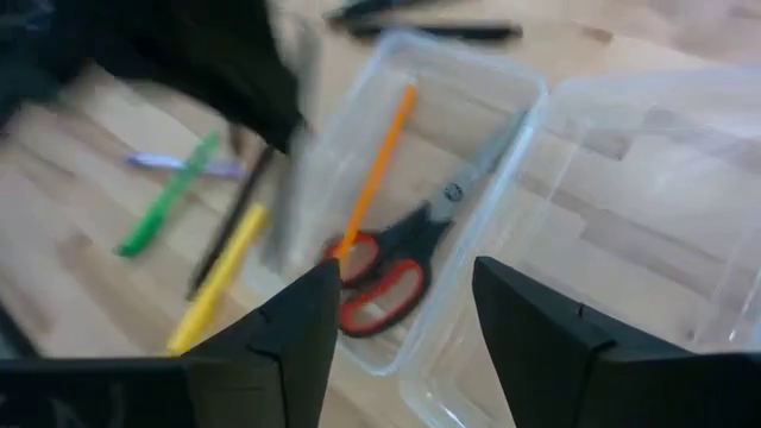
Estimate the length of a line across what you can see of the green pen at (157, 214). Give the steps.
True size: about 13.0 cm
Edges: (124, 256), (218, 137)
Size in pixels = sqrt((218 - 124)^2 + (256 - 137)^2) = 152 px
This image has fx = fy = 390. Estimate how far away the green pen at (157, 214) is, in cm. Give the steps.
Distance from the camera = focal length * true size / size in pixels = 390 * 13.0 / 152 = 33.4 cm
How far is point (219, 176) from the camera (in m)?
0.333
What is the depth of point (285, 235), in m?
0.298
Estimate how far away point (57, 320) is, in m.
0.339
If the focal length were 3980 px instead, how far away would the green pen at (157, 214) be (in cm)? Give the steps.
Distance from the camera = focal length * true size / size in pixels = 3980 * 13.0 / 152 = 340.4 cm
